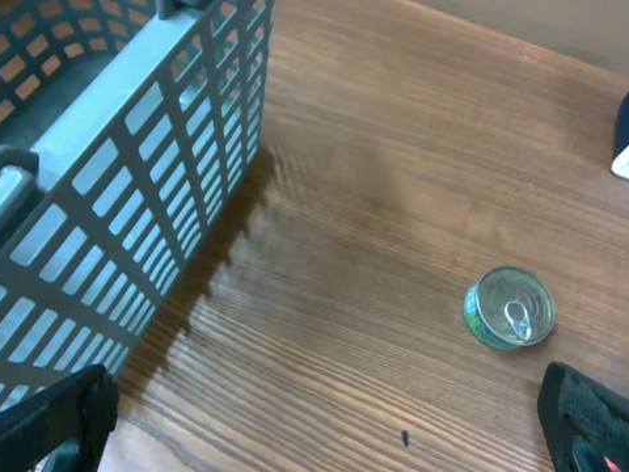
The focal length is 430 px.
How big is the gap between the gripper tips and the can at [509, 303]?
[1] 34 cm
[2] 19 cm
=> 1
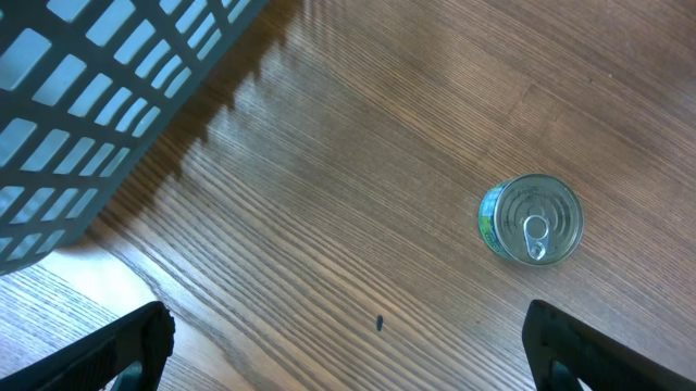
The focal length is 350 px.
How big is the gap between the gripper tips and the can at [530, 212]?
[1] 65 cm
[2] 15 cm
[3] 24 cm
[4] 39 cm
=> 3
